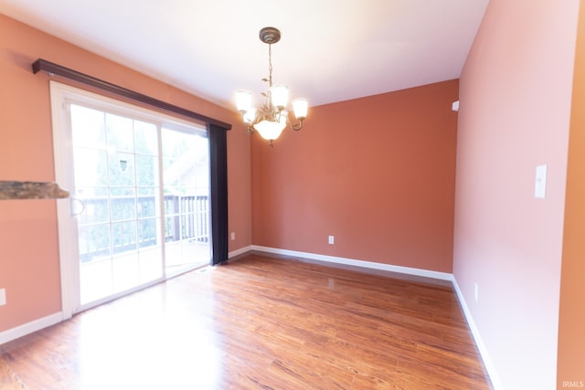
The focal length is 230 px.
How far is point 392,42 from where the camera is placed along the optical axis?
2.08 m

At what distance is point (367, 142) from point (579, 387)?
2.90 meters

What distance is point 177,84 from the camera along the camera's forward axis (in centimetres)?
288

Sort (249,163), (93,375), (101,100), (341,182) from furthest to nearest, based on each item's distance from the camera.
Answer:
(249,163), (341,182), (101,100), (93,375)

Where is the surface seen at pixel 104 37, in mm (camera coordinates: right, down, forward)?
(-1616, -1352, 1992)

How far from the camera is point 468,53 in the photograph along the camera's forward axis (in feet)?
7.26

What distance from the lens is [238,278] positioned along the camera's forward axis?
9.95 feet

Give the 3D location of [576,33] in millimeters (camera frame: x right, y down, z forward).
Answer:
(908, -518, 741)

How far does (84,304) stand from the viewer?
7.25 ft

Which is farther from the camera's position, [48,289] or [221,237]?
[221,237]

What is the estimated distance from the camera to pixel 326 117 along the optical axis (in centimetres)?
358

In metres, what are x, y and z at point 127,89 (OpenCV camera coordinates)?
(-1.69, -1.08, 2.38)

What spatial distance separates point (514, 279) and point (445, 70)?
2.35m

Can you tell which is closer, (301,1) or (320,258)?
(301,1)

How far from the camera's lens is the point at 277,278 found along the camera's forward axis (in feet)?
9.94

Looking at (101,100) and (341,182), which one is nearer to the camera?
(101,100)

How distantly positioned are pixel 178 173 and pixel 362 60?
264 centimetres

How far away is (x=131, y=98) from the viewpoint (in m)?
2.43

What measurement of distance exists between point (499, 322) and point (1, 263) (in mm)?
3395

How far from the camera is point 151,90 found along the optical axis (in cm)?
266

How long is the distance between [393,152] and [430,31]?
1.47 meters

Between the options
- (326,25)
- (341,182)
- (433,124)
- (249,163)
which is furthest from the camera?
(249,163)

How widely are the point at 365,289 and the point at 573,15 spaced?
254 centimetres
